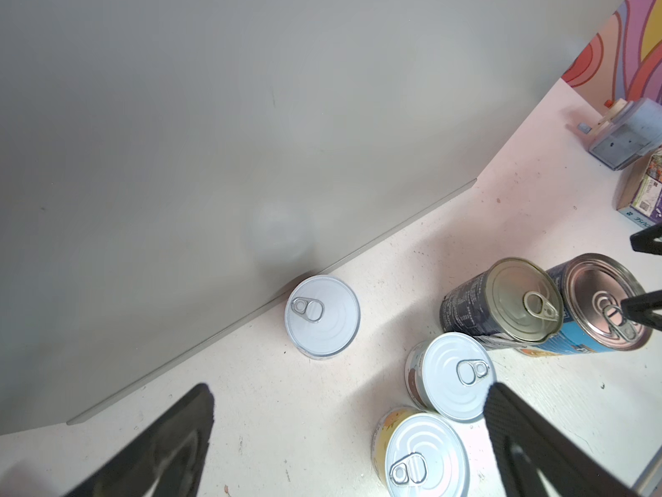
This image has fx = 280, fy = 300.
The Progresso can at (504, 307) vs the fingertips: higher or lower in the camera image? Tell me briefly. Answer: In the camera image, the Progresso can at (504, 307) appears higher than the fingertips.
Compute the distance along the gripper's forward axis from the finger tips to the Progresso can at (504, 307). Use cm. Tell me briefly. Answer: The Progresso can at (504, 307): 13.6 cm.
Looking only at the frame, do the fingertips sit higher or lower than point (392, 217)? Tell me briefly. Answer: The fingertips are lower in the frame.
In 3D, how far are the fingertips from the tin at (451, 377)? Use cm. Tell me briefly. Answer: Around 21.3 cm to the tin at (451, 377).
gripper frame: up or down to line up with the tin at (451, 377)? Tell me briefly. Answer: Go down.
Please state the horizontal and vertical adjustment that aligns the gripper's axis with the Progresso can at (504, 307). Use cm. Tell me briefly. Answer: It's 14.1 cm right and 7.4 cm down.
